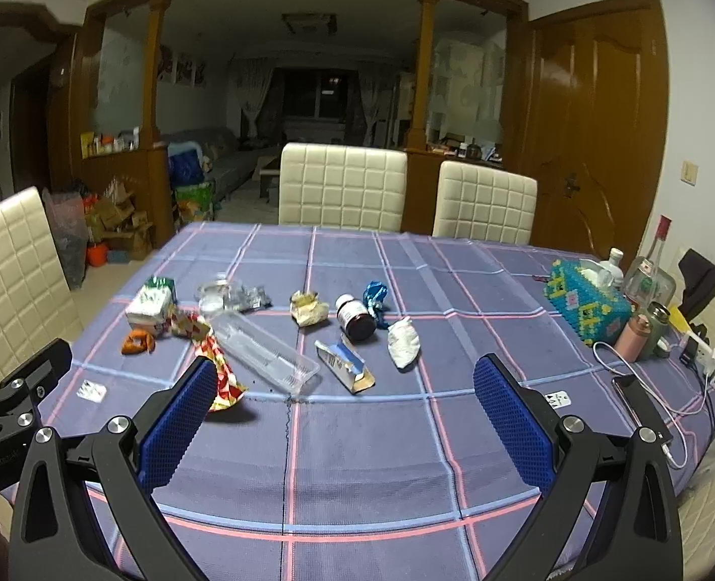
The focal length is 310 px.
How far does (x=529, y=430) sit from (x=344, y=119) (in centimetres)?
600.3

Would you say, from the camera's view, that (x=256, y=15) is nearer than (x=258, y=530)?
No

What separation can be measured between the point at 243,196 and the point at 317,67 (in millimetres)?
3125

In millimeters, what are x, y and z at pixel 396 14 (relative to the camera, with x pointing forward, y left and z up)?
(2571, -502, 3233)

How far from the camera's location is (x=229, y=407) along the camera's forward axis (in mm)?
311

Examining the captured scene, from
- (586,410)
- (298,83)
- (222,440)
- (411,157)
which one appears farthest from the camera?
(298,83)

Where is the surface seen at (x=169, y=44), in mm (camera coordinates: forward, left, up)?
(2473, 2401, 3130)

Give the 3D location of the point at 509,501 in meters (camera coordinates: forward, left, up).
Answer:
(0.235, -0.156, -0.217)

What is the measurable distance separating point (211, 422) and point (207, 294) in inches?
10.34

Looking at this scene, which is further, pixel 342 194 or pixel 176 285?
pixel 342 194

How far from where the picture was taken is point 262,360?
37.6 centimetres

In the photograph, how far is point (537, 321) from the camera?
52.1cm

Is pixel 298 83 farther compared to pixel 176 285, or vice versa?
pixel 298 83

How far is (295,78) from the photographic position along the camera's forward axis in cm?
471.1

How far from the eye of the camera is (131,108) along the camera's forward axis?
70.38 inches

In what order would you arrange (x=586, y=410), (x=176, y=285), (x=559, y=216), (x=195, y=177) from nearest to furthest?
(x=586, y=410) → (x=176, y=285) → (x=559, y=216) → (x=195, y=177)

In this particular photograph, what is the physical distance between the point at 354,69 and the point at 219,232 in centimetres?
557.9

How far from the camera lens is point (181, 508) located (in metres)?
0.196

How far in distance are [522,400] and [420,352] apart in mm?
352

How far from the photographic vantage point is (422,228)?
7.348ft

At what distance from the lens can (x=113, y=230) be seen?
6.166ft

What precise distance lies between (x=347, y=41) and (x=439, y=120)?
10.284 feet

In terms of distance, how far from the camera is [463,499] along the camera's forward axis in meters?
0.242
